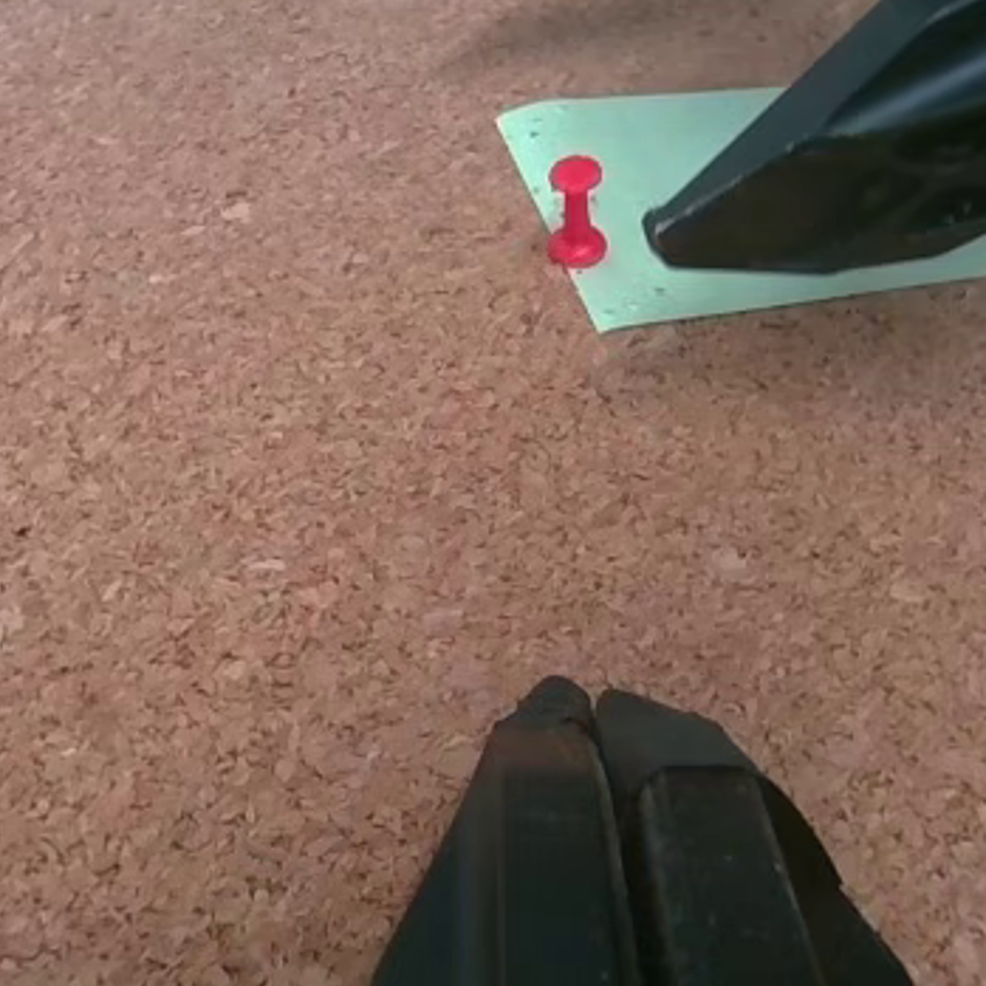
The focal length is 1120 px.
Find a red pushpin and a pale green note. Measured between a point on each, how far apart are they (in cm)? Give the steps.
Red pushpin: pixel (574, 247), depth ~ 14.8 cm
Pale green note: pixel (651, 142), depth ~ 16.3 cm
Offset in the image plane ~ 2.4 cm
Depth offset = 16.3 - 14.8 = 1.5 cm
Distance = sqrt(offset in the image plane**2 + depth offset**2) = sqrt(2.4**2 + 1.5**2) = 2.8 cm
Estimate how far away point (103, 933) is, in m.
0.094
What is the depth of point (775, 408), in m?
0.134
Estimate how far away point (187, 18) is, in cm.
18.2
